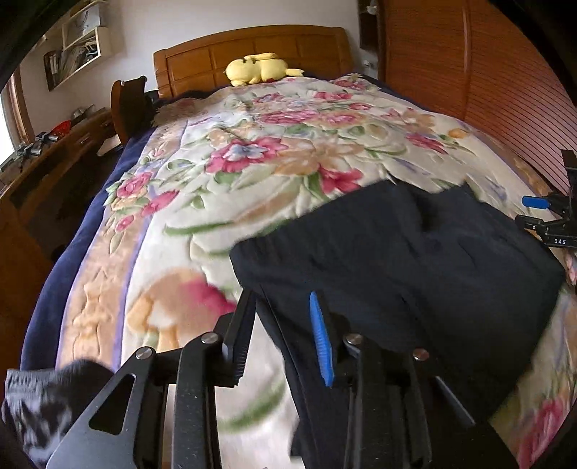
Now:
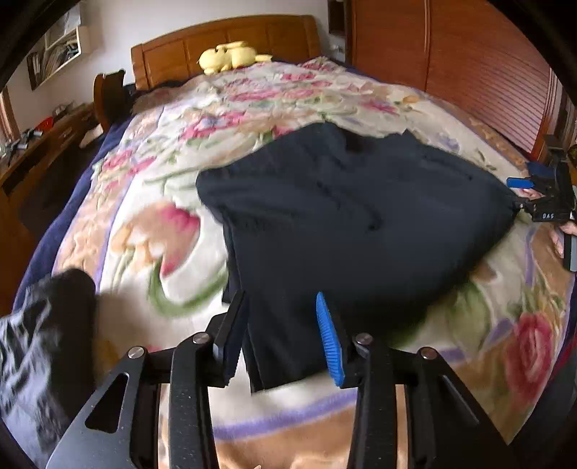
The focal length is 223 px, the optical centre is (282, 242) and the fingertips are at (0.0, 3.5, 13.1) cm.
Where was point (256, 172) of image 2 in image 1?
[313, 260]
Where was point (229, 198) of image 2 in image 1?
[279, 294]
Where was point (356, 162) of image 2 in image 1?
[429, 248]
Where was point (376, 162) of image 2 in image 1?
[449, 247]
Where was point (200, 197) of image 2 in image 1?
[237, 275]
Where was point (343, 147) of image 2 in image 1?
[415, 222]
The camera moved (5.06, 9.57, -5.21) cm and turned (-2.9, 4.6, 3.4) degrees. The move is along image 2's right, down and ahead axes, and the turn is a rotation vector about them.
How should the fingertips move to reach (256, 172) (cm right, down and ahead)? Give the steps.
In image 1: (313, 260)
Lens distortion: small
Corrected for the turn = (313, 260) rotated by (2.9, -4.6, -3.4) degrees = (296, 247)
Parallax in y = 247 − 172 = 75 px
Pixels from centre = 247 − 242 = 5 px
Depth = (focal length × move down − pixels from centre × move ahead) / parallax = (223 × 9.57 − 5 × (-5.21)) / 75 = (2134.11 − (-26.05)) / 75 = 2160.16 / 75 = 28.8 cm
Right of the camera ≈ -3.5 cm
Down from the camera ≈ -9.3 cm
Offset = (right, down, depth) − fingertips = (-3.5, -9.3, 28.8) − (0.0, 3.5, 13.1) = (-3.5, -12.8, 15.7) cm
If I closed now, would that point be between the fingertips? no
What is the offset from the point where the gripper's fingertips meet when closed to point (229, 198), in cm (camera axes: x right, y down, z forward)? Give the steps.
In image 1: (279, 294)
Lens distortion: small
Corrected for the turn = (279, 294) rotated by (2.9, -4.6, -3.4) degrees = (264, 283)
Parallax in y = 283 − 198 = 85 px
Pixels from centre = 283 − 242 = 41 px
Depth = (focal length × move down − pixels from centre × move ahead) / parallax = (223 × 9.57 − 41 × (-5.21)) / 85 = (2134.11 − (-213.61)) / 85 = 2347.72 / 85 = 27.6 cm
Right of the camera ≈ -6.8 cm
Down from the camera ≈ -5.5 cm
Offset = (right, down, depth) − fingertips = (-6.8, -5.5, 27.6) − (0.0, 3.5, 13.1) = (-6.8, -9.0, 14.5) cm
If I closed now, would that point be between the fingertips? no
